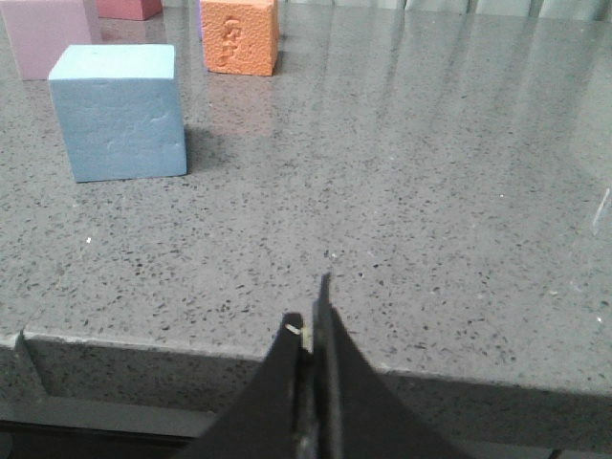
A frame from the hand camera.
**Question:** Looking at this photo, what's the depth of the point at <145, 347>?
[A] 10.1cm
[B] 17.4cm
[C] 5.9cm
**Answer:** [B]

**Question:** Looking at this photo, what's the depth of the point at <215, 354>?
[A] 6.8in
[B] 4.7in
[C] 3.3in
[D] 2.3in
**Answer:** [A]

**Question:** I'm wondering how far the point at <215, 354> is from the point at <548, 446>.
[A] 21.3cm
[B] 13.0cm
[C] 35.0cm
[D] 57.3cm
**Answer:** [B]

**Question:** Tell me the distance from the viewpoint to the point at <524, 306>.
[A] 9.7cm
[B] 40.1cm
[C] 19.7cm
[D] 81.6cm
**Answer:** [C]

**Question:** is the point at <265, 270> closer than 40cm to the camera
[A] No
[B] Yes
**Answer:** [B]

